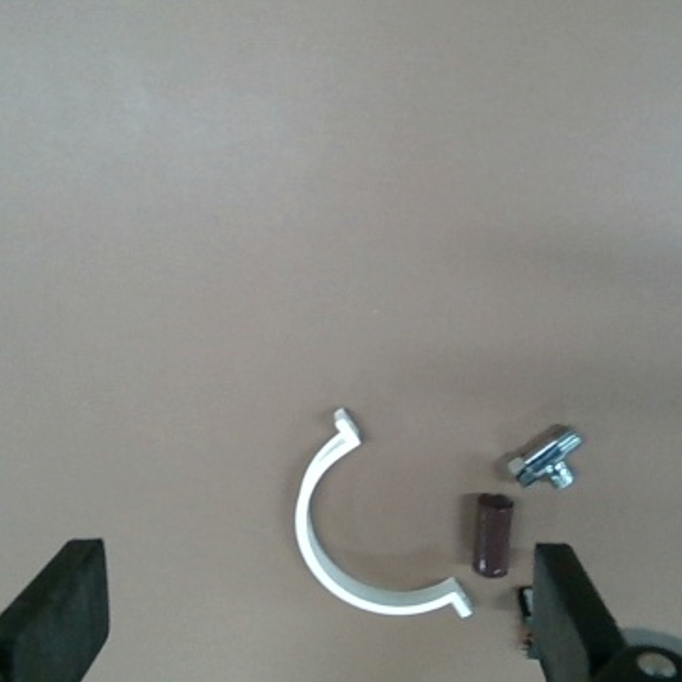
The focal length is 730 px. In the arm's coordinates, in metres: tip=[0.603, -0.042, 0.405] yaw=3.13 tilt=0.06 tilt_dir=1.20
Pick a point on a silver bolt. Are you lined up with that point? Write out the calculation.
Silver bolt: pixel (546, 456)
Spot straight below the gripper: (362, 316)
Offset right in the picture ≈ 0.143 m
Offset up in the picture ≈ -0.111 m
Picture right, in the arm's axes = (cos(yaw), sin(yaw)) = (cos(3.13), sin(3.13)) = (-1.000, 0.012)
Picture up, in the arm's axes = (-sin(yaw), cos(yaw)) = (-0.012, -1.000)
Move = offset right × picture right + offset up × picture up = 0.143 × (-1.000, 0.012) + (-0.111) × (-0.012, -1.000) = (-0.142, 0.113) m
Goal = tip + move = (0.603, -0.042) + (-0.142, 0.113) = (0.461, 0.071) m
Length of the move = √((-0.142)² + 0.113²) = 0.181 m
Lined up (within 0.02 m)? 0.181 ≥ 0.02, so no
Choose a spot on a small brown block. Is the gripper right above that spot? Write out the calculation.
Small brown block: pixel (488, 533)
Spot straight below the gripper: (362, 316)
Offset right in the picture ≈ 0.098 m
Offset up in the picture ≈ -0.174 m
Picture right, in the arm's axes = (cos(yaw), sin(yaw)) = (cos(3.13), sin(3.13)) = (-1.000, 0.012)
Picture up, in the arm's axes = (-sin(yaw), cos(yaw)) = (-0.012, -1.000)
Move = offset right × picture right + offset up × picture up = 0.098 × (-1.000, 0.012) + (-0.174) × (-0.012, -1.000) = (-0.096, 0.175) m
Goal = tip + move = (0.603, -0.042) + (-0.096, 0.175) = (0.507, 0.133) m
Length of the move = √((-0.096)² + 0.175²) = 0.200 m
Lined up (within 0.02 m)? 0.200 ≥ 0.02, so no
